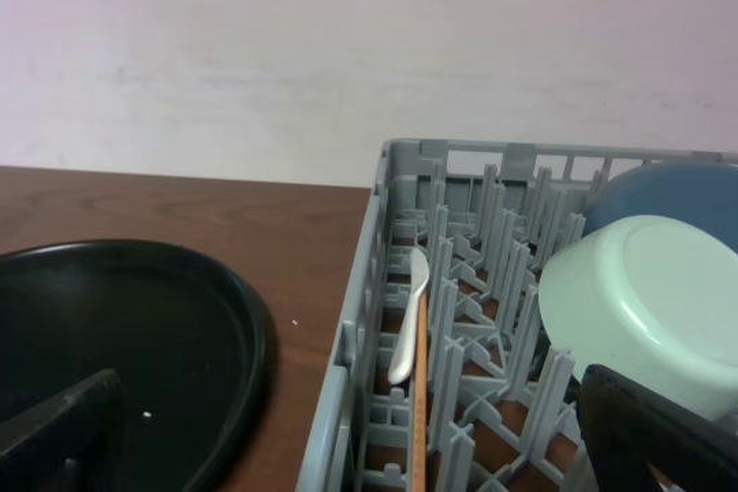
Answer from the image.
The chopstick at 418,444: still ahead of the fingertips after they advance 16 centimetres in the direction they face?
No
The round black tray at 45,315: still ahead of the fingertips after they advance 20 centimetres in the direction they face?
Yes
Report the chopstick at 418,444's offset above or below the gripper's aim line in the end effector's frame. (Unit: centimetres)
13.8 down
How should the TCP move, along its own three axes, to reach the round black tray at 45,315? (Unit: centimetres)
26.4 left, 14.0 down, 24.3 forward
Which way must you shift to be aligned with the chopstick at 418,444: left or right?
right
